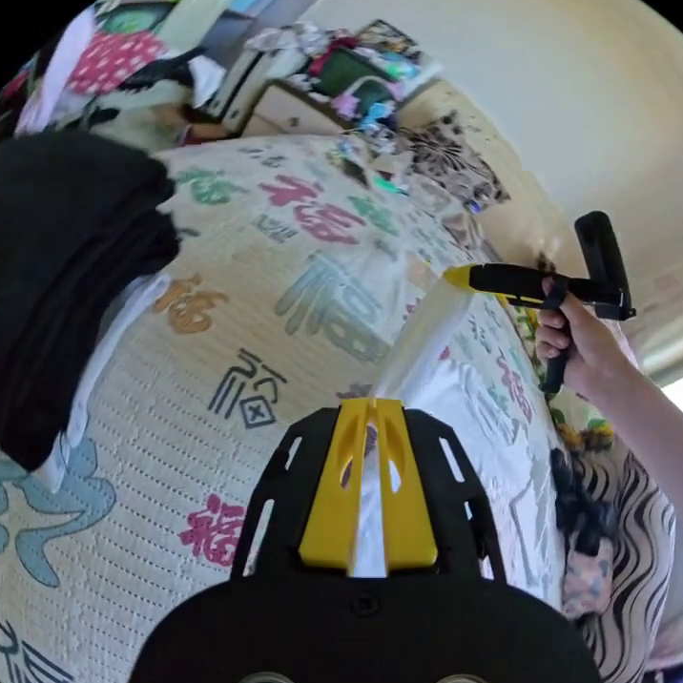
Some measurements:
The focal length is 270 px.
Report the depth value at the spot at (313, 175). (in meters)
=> Maybe 0.599 meters.
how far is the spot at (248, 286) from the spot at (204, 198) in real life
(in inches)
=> Somewhere around 7.2 inches.
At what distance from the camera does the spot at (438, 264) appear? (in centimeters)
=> I'd say 78.1 centimeters.
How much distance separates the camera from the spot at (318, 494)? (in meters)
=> About 0.070 meters.
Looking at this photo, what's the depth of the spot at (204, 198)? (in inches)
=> Roughly 13.4 inches.
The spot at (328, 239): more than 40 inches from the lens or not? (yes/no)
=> no
